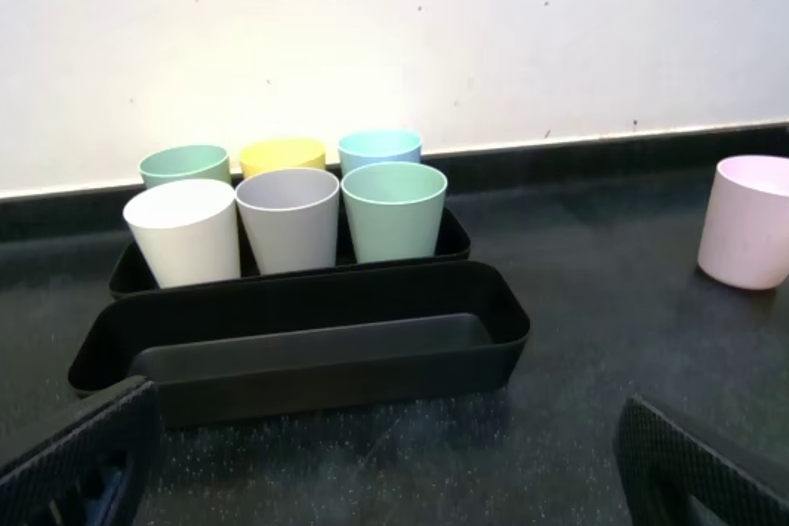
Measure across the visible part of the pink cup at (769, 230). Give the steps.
True span ≈ 9.8 cm
Edges: (757, 288), (786, 159)
Span in the image = √((786 - 757)² + (288 - 159)²) = 132 px
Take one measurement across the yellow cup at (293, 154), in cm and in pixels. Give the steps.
True span ≈ 7.0 cm
Edges: (240, 161), (324, 151)
Span in the image = √((324 - 240)² + (161 - 151)²) = 85 px
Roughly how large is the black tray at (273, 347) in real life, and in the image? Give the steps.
True span ≈ 26.6 cm
Edges: (70, 369), (528, 318)
Span in the image = √((528 - 70)² + (369 - 318)²) = 461 px
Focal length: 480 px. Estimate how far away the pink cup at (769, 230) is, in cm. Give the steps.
Depth = focal length · true span / span in the image = 480 · 9.8 / 132 = 35.6 cm
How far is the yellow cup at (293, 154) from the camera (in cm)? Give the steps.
Depth = focal length · true span / span in the image = 480 · 7.0 / 85 = 39.5 cm
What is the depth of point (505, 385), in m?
0.297
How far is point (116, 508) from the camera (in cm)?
9.2
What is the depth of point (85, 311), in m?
0.377
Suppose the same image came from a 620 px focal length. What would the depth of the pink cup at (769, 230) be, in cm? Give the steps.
Depth = focal length · true span / span in the image = 620 · 9.8 / 132 = 46.0 cm
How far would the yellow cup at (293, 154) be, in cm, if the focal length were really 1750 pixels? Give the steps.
Depth = focal length · true span / span in the image = 1750 · 7.0 / 85 = 144.1 cm
